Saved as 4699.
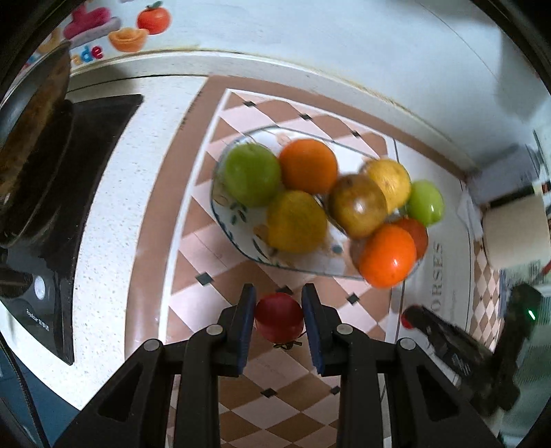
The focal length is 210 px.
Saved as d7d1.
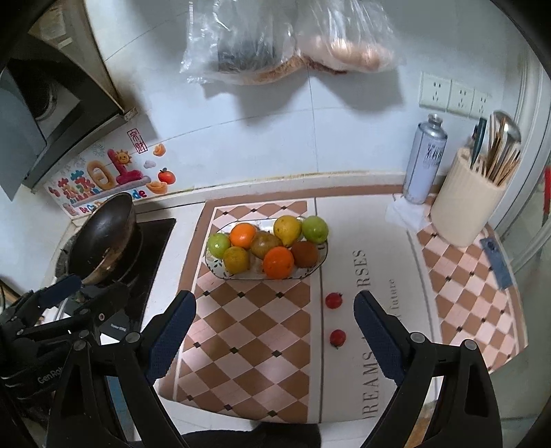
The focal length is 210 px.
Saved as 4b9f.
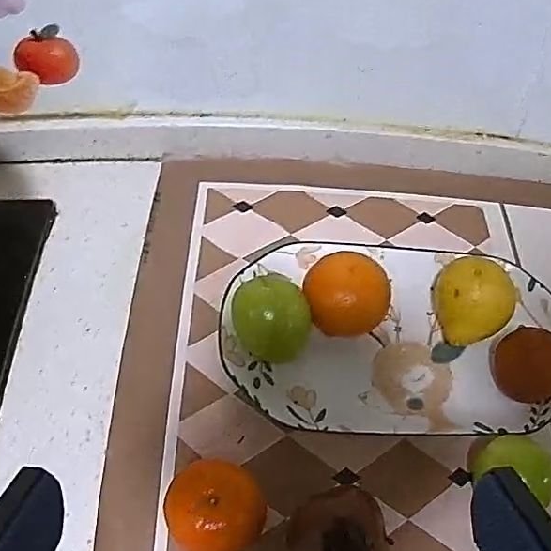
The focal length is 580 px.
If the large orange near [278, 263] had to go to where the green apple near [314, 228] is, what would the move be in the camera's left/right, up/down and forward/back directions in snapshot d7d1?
7.3 centimetres to the right, 6.6 centimetres up and 3.9 centimetres forward
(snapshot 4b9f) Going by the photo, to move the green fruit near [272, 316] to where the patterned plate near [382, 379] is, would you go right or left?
right
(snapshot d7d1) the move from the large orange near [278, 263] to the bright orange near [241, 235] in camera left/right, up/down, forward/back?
7.8 centimetres to the left, 5.0 centimetres up and 8.1 centimetres forward
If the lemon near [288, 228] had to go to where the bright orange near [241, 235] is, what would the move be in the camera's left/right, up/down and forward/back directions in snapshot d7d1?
9.9 centimetres to the left, 1.6 centimetres down and 2.3 centimetres forward
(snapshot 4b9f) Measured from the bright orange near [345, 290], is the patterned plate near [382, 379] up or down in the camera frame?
down
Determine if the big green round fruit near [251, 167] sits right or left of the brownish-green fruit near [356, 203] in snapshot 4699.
left
